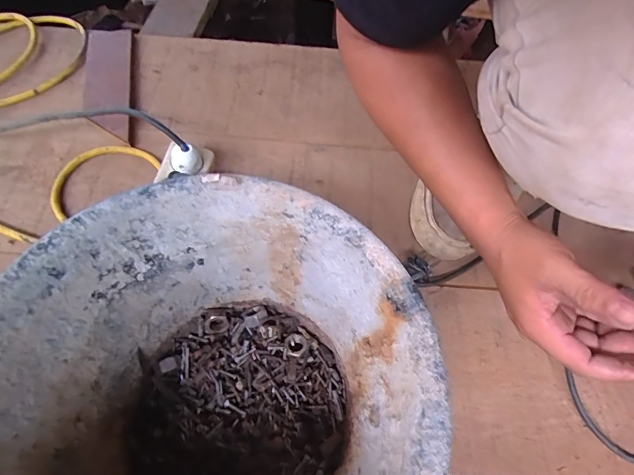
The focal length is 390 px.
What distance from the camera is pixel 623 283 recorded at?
465 millimetres

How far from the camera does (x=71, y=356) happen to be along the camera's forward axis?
0.297 metres

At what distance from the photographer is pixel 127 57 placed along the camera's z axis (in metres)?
0.592

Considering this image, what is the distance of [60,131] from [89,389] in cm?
37.7

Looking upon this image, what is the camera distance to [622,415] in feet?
1.354

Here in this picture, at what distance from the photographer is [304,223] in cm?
28.0

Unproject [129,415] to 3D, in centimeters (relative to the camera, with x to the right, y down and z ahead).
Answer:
(-16.8, 16.0, 35.3)

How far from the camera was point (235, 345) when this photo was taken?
400 mm

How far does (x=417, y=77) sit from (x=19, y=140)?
1.713ft

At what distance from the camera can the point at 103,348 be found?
1.067ft

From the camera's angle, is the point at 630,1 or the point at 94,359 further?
the point at 94,359

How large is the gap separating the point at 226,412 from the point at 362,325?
0.157 metres

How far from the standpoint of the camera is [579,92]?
6.56 inches

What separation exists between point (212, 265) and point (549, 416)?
1.223 feet

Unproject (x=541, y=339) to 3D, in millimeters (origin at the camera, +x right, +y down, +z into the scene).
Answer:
(166, 76, 291)

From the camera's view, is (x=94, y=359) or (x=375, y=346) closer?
(x=375, y=346)

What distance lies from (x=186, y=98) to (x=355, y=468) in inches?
20.26

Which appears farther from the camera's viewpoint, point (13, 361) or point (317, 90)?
point (317, 90)

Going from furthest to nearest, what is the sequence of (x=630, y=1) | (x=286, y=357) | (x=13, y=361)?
(x=286, y=357) → (x=13, y=361) → (x=630, y=1)

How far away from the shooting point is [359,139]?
0.547 metres

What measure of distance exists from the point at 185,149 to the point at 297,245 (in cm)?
22.2

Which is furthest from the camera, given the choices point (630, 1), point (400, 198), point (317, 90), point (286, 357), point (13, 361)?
point (317, 90)

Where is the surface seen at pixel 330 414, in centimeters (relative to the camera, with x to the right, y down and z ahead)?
(1.3, 16.8, 37.3)
